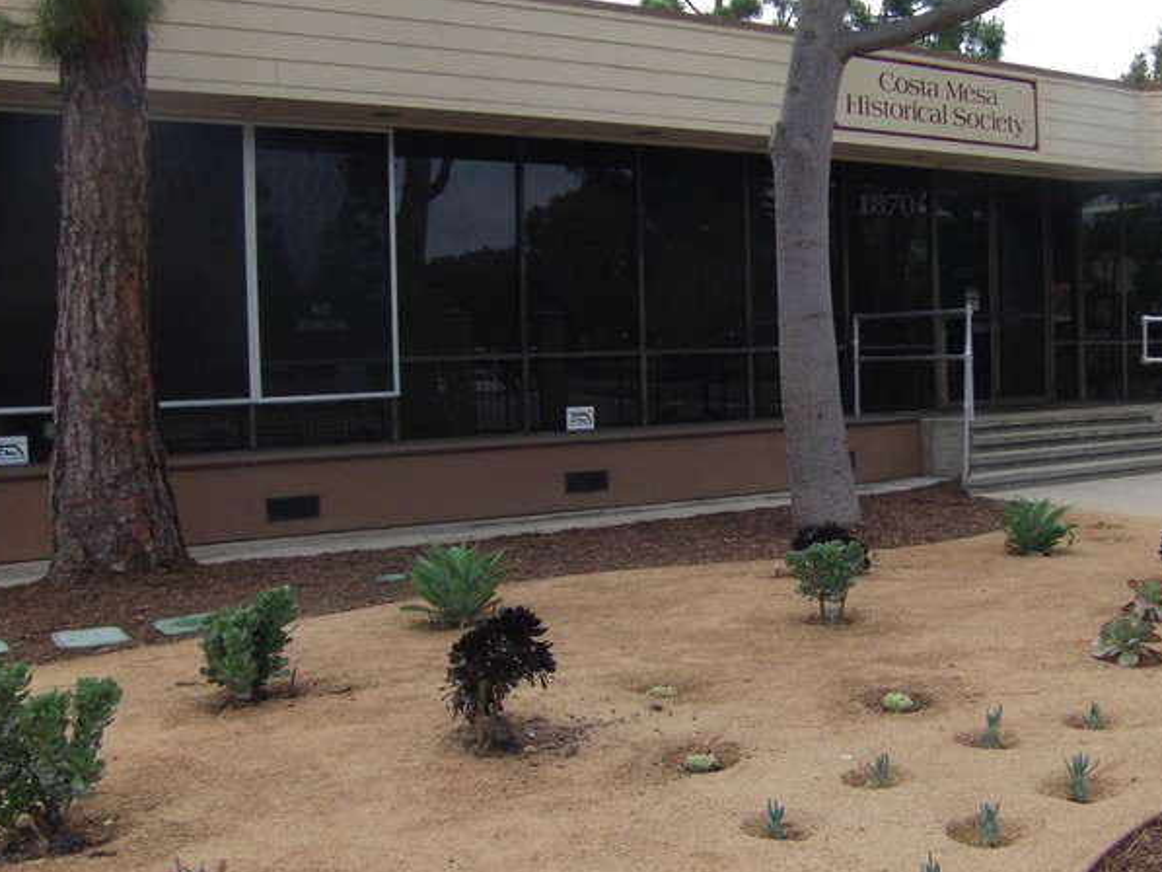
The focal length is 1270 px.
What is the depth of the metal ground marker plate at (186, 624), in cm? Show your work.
Edge pixels: (152, 625), (212, 615)
True size ≈ 30.3 cm
Size in the image = √((212 - 152)² + (625 - 615)²) = 61 px
Depth = focal length × true size / size in the image = 1270 × 30.3 / 61 = 630.8 cm
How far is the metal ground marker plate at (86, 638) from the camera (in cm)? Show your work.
Edge pixels: (52, 642), (127, 634)
True size ≈ 35.8 cm
Size in the image = √((127 - 52)² + (642 - 634)²) = 75 px
Depth = focal length × true size / size in the image = 1270 × 35.8 / 75 = 606.2 cm
